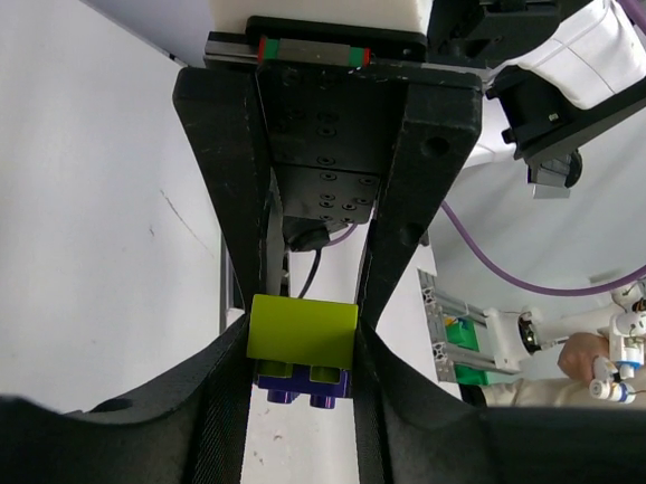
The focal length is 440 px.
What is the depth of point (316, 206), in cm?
18.4
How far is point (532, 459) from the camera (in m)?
0.03
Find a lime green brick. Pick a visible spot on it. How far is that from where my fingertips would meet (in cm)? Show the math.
Where the fingertips would meet: pixel (302, 323), depth ≈ 14.9 cm
Lime green brick: pixel (303, 332), depth ≈ 13.1 cm
Forward = object depth - fingertip depth = 13.1 - 14.9 = -1.8 cm
Right of the fingertips ≈ 0.1 cm
Down from the fingertips ≈ 0.1 cm
Straight-line distance = √(forward² + right² + down²) = √((-1.8)² + 0.1² + 0.1²) = 1.8 cm
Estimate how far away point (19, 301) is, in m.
0.36
